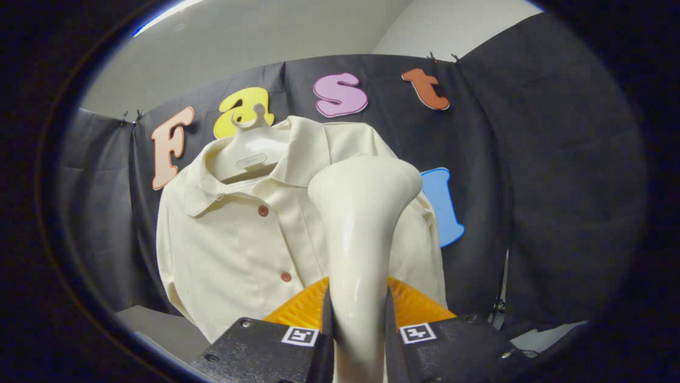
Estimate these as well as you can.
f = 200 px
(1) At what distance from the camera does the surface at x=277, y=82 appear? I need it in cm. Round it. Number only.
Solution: 63
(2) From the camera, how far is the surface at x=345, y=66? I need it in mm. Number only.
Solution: 685
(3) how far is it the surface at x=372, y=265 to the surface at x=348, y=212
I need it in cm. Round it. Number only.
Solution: 4
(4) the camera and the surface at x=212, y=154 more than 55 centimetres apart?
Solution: no
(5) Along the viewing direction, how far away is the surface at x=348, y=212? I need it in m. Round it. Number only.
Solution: 0.13
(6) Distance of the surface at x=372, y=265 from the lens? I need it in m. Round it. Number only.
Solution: 0.11
